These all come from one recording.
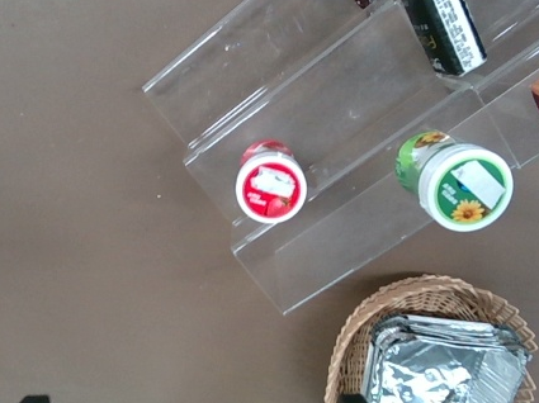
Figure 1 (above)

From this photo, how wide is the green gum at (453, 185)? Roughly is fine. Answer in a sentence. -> The green gum at (453, 185) measures 5 centimeters across.
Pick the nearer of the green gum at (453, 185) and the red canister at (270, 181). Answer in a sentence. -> Between the green gum at (453, 185) and the red canister at (270, 181), the lens is nearest to the green gum.
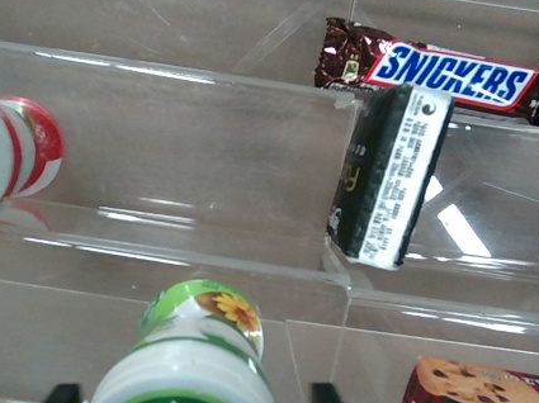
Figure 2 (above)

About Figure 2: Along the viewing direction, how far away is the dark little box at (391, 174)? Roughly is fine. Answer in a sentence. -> The depth of the dark little box at (391, 174) is 20 centimeters.
